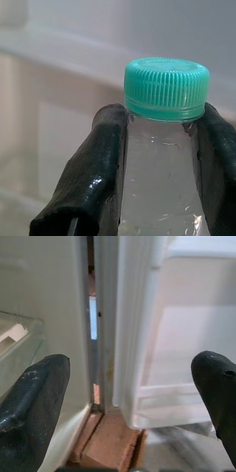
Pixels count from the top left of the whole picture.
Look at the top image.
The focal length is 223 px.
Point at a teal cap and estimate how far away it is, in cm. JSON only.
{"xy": [166, 87], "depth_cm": 7.3}
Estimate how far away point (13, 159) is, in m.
0.362
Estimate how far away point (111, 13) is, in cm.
22.2
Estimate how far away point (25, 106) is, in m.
0.320
